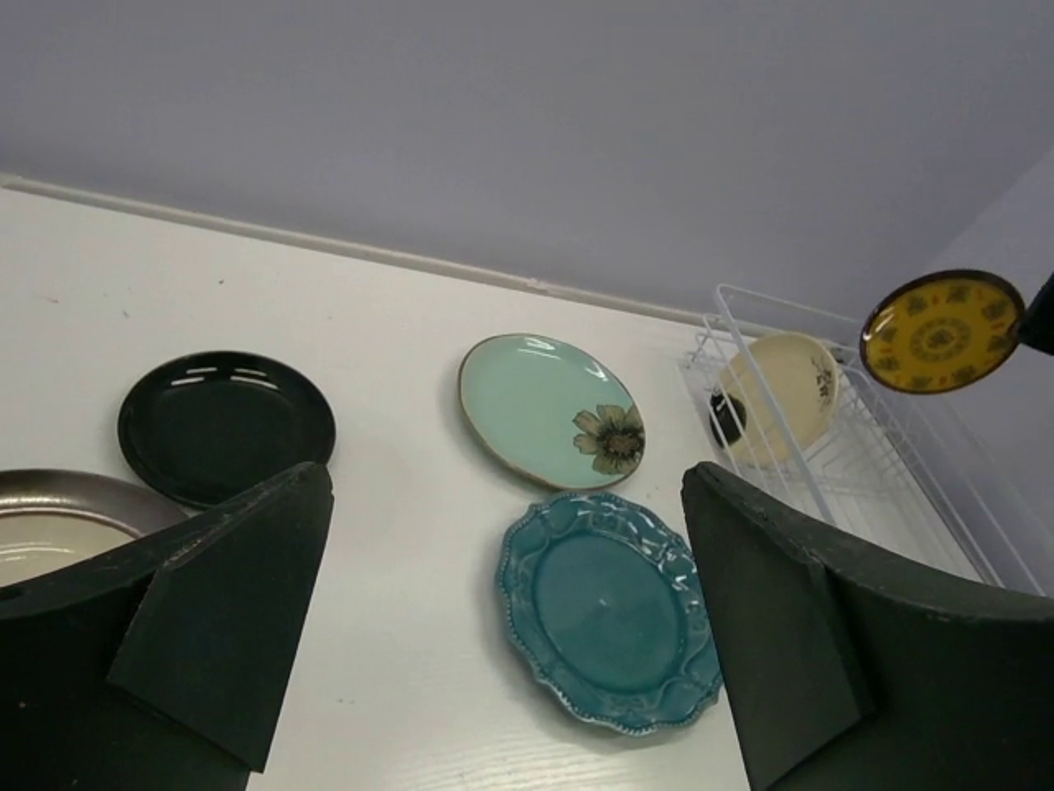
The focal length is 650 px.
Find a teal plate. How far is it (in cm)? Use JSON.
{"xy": [598, 584], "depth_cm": 52.7}
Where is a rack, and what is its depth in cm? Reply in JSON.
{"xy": [898, 473], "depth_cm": 83.4}
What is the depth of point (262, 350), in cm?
55.7
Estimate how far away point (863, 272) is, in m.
0.92
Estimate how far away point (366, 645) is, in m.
0.43
